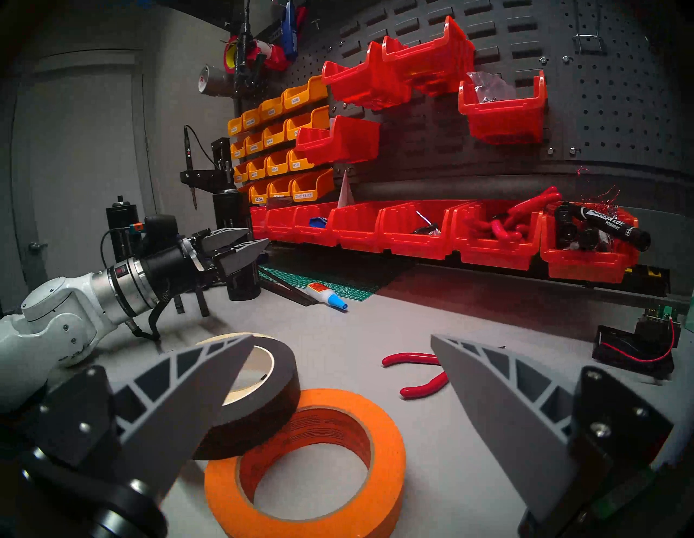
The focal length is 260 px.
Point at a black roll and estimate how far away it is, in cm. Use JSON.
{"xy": [251, 419], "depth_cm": 14.2}
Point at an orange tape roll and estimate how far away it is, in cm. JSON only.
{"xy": [331, 415], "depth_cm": 17.8}
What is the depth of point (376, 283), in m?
0.531
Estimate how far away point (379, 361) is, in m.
0.285
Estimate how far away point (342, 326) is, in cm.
36.8
